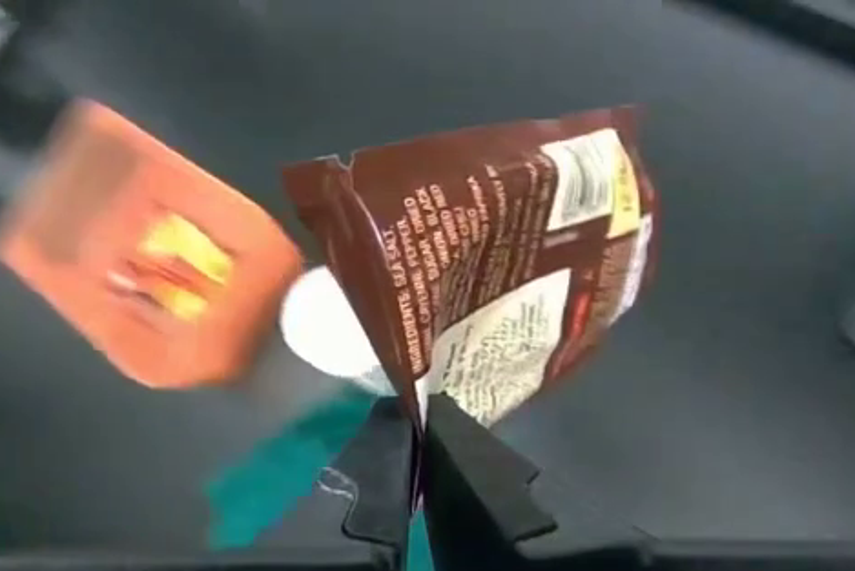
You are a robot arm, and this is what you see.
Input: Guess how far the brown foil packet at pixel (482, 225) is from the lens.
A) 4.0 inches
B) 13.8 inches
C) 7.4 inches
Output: A
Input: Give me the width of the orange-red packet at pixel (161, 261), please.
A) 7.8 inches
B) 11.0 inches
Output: A
